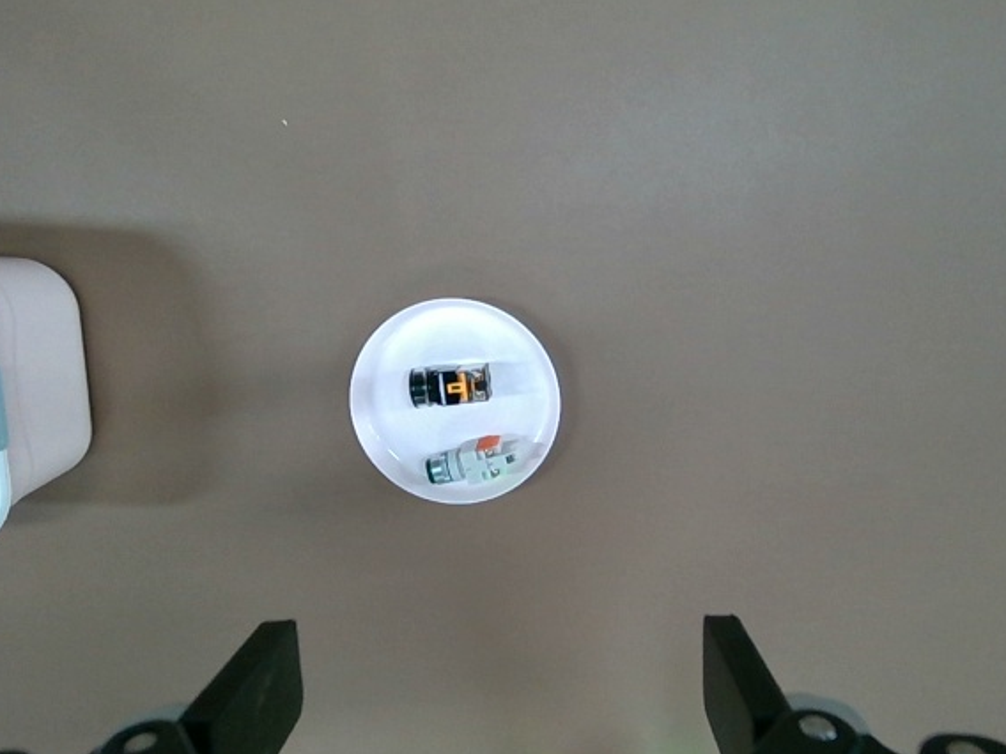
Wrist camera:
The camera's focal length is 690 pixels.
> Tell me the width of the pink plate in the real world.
Approximately 19 cm.
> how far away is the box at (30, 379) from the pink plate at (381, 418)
The distance is about 27 cm.
